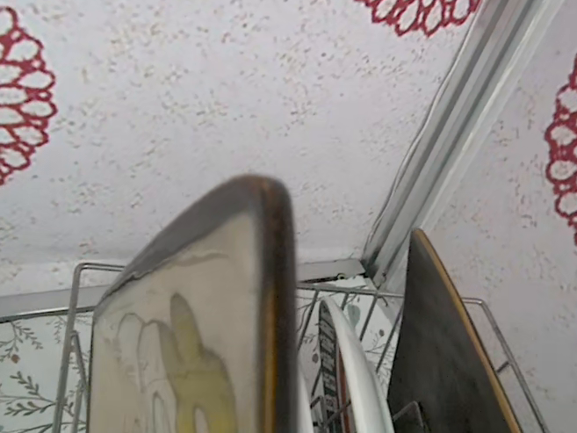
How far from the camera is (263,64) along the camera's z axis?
496 mm

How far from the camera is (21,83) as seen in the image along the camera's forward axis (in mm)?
421

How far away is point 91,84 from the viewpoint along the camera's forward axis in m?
0.443

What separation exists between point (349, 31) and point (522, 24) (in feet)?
0.512

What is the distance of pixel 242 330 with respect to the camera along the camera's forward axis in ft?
0.307

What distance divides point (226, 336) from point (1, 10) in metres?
0.366

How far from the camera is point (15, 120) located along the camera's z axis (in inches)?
17.15

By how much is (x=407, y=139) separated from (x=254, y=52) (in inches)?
8.44

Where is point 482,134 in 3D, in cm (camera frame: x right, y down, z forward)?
(19.1, -7.5, 59.5)

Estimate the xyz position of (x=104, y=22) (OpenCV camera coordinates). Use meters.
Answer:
(-0.131, -0.128, 0.418)

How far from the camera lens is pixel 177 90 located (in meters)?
0.477

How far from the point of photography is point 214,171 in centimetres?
54.6

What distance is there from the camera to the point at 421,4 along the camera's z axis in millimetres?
522

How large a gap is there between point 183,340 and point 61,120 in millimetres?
377

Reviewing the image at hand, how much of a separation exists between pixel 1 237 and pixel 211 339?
45.3 centimetres

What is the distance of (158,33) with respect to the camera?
440 mm

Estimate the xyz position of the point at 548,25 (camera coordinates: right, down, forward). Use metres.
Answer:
(0.226, -0.156, 0.530)
